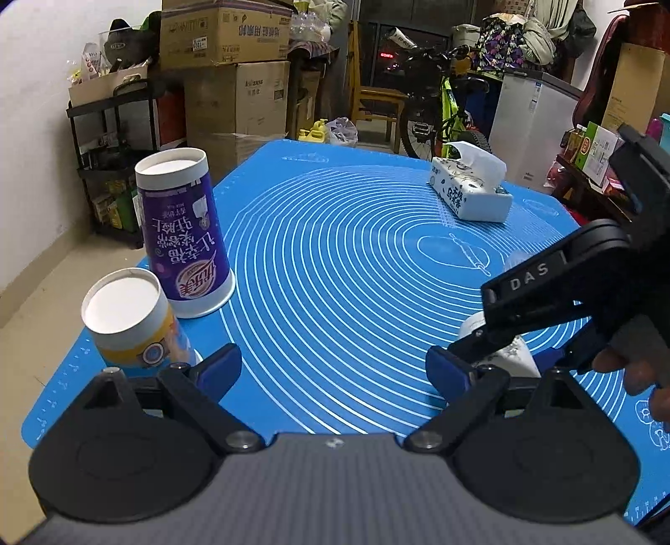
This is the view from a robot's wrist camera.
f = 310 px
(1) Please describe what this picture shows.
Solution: A black gripper is positioned over a table covered with a blue mat printed with white circles, on which stand containers and a tissue box, with cardboard boxes and a bicycle in the cluttered room behind.
(2) What's farther from the viewpoint: point [279, 190] or point [168, 148]?
Solution: Point [168, 148].
(3) Depth of the purple cup @ [184, 234] from the viewer?
Solution: About 204mm.
(4) Quick one: point [261, 143] or the tissue box @ [470, 193], which is farther out from the camera?
Solution: Point [261, 143].
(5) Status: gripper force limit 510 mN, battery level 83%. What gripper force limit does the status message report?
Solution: It reports 510 mN.
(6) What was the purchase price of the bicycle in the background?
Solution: The photo cannot show that.
(7) Estimate depth: the yellow cup @ [134, 323].
Solution: About 130mm.
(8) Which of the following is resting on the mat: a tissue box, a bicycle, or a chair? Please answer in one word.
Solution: Tissues
